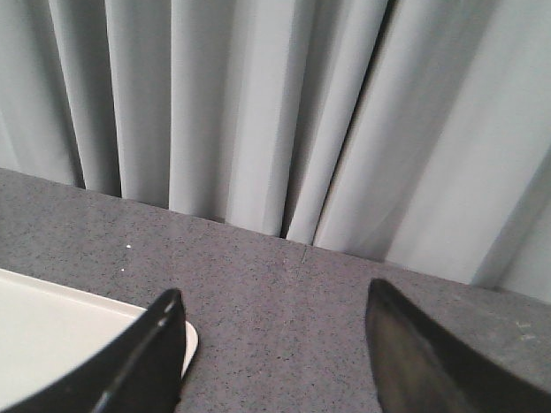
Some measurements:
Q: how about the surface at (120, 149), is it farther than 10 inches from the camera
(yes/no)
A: Yes
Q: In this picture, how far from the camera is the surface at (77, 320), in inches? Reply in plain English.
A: Maybe 20.0 inches.
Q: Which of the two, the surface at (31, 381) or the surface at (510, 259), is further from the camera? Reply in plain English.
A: The surface at (510, 259) is farther.
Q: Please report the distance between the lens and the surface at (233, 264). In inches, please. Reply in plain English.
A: Roughly 24.4 inches from the viewpoint.
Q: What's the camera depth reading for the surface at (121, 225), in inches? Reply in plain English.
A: Close to 26.0 inches.
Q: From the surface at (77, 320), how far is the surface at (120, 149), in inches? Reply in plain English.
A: Just about 10.8 inches.
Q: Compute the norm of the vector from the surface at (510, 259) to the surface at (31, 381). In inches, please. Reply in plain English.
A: Estimated: 24.8 inches.
